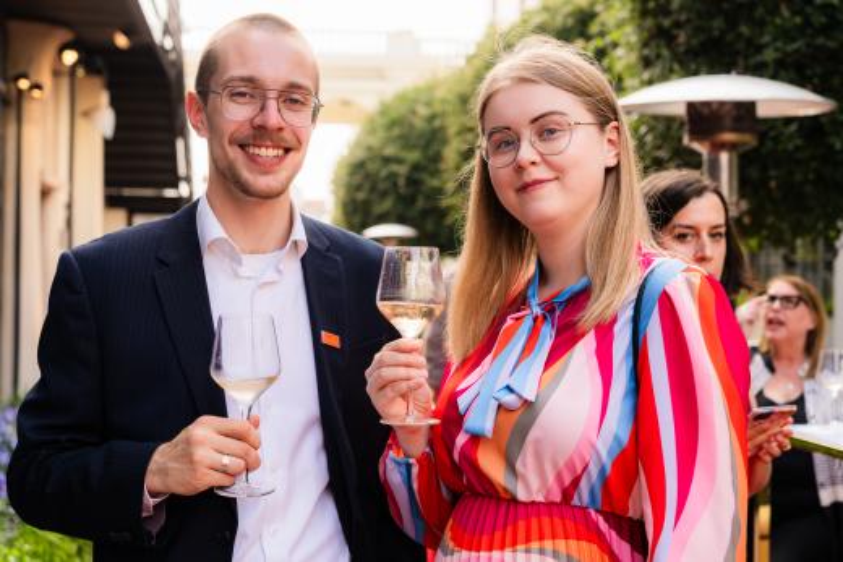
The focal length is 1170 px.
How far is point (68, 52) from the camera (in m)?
10.70
